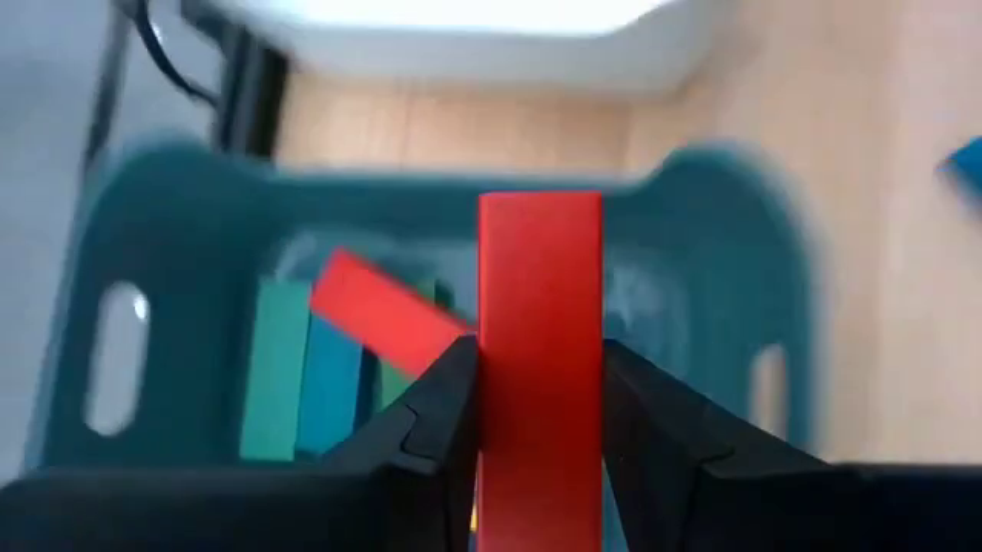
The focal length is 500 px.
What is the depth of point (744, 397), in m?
0.139
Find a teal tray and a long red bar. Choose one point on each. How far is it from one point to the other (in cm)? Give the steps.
Teal tray: pixel (171, 216), depth ≈ 16.6 cm
Long red bar: pixel (537, 324), depth ≈ 9.2 cm
Difference in the image plane ≈ 12.1 cm
Depth difference = 16.6 − 9.2 = 7.4 cm
Distance = √(difference in the image plane² + depth difference²) = √(12.1² + 7.4²) = 14.2 cm
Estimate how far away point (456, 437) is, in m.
0.066
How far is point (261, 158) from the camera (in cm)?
21.9
